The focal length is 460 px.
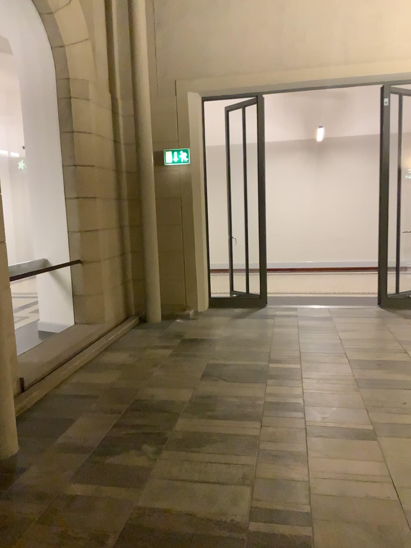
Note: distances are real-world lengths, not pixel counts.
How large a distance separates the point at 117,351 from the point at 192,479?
2.59 meters

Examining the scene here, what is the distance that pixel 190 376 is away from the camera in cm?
414

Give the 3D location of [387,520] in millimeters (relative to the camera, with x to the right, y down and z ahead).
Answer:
(881, 1216, 2199)

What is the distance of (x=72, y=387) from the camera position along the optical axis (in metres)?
3.95

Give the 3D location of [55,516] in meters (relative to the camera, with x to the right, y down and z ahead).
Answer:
(-0.75, 1.25, 2.31)

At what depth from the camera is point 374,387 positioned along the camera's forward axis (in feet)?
12.2

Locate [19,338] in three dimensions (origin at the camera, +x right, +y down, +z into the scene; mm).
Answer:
(-1668, 632, 4105)

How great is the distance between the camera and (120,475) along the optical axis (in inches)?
104

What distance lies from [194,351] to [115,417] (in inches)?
64.6

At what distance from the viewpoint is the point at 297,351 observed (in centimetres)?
470

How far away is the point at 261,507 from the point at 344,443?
0.84 m

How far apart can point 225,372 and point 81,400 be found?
1.30 m

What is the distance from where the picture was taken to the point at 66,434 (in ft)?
10.2

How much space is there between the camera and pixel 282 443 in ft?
9.61

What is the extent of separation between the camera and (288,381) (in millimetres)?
3936

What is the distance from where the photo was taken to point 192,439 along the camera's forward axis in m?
3.02

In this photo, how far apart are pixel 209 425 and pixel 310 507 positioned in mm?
1016
